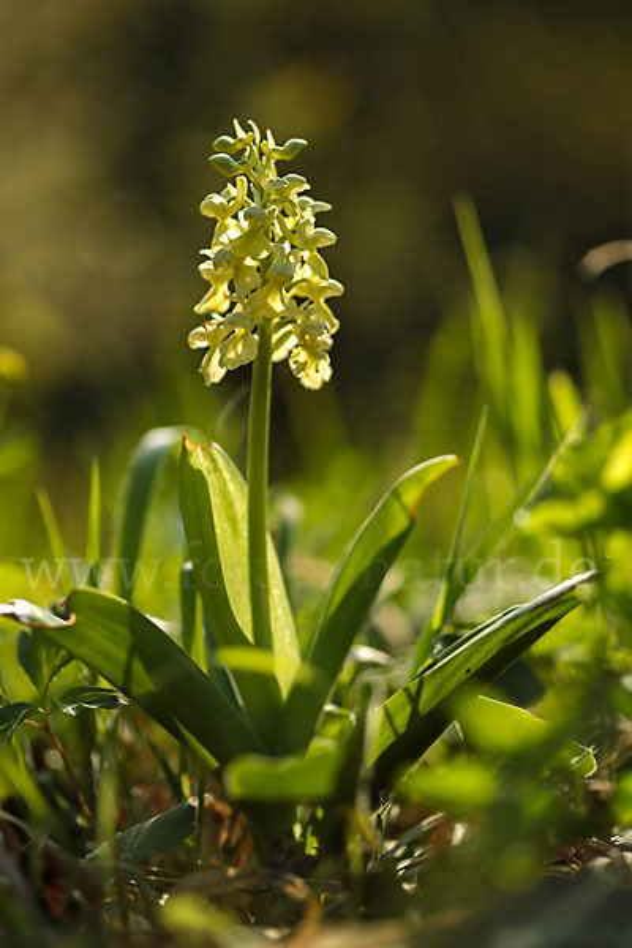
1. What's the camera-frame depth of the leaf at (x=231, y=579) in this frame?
Its depth is about 42.7 cm.
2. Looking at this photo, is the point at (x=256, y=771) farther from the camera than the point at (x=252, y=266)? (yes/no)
No.
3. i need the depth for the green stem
The depth is 42.0 cm.
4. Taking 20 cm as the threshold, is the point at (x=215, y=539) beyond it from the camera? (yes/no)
Yes.
